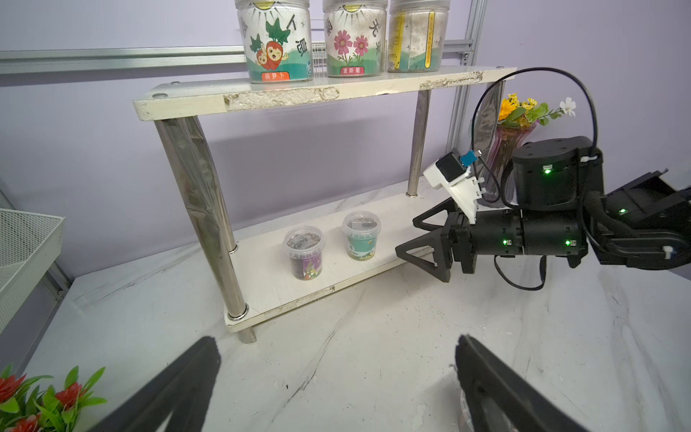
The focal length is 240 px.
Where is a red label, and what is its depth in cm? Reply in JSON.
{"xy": [270, 75], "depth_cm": 28.0}
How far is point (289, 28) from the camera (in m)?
0.263
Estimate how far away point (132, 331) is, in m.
0.424
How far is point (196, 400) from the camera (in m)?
0.082
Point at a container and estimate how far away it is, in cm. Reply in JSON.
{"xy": [274, 23], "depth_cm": 25.7}
